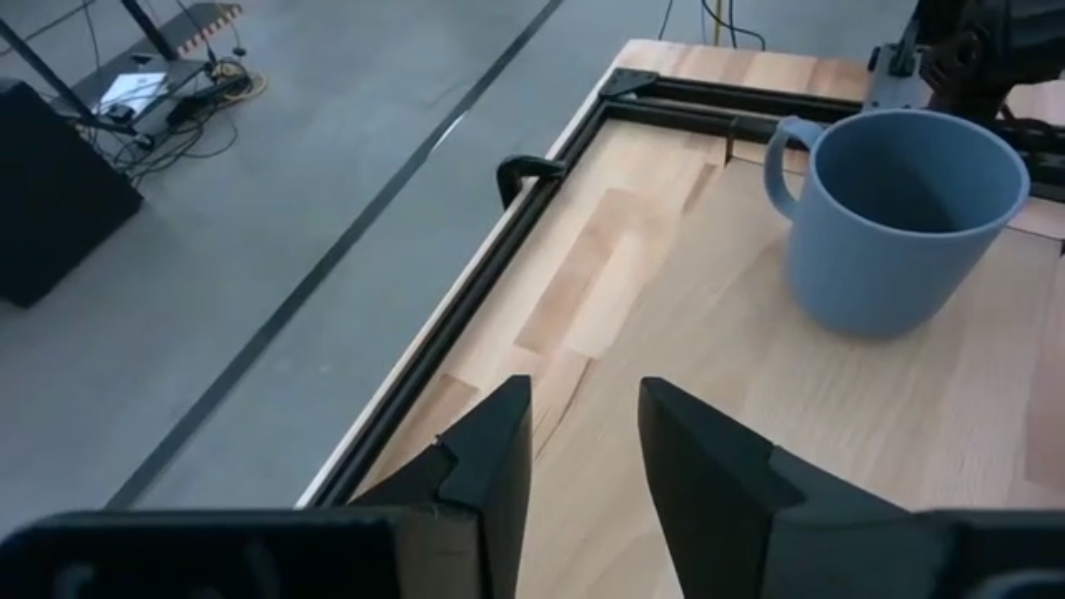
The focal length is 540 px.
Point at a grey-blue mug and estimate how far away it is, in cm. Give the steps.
Position in the image: (916, 185)
Endpoints: (891, 110), (907, 330)
Apparent size = √((907 - 891)² + (330 - 110)²) = 221 px
Actual size ≈ 11.2 cm
Depth = focal length × actual size / apparent size = 540 × 11.2 / 221 = 27.4 cm
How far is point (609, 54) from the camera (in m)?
2.362
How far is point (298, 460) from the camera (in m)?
1.435
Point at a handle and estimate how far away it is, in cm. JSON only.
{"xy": [801, 130], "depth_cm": 28.5}
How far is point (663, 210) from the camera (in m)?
0.578
